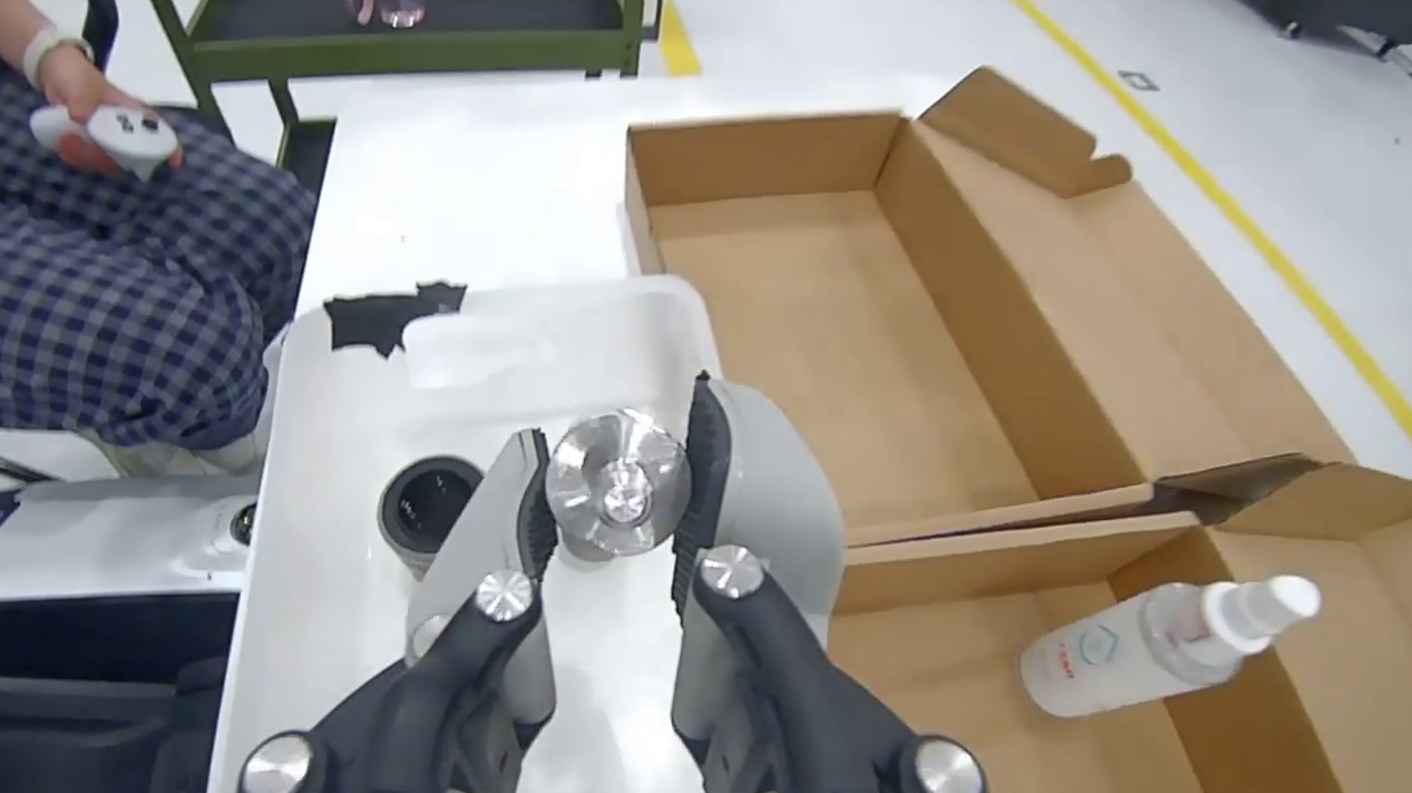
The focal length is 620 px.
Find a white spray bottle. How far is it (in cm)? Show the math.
Pixel: (1151, 646)
Endpoints: (1158, 586), (1186, 692)
Apparent size = √((1186 - 1158)² + (692 - 586)²) = 110 px
True size ≈ 4.1 cm
Depth = focal length · true size / apparent size = 620 · 4.1 / 110 = 23.1 cm
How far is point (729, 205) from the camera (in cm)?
48.3
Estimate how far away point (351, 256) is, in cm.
44.6
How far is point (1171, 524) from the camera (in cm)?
27.9
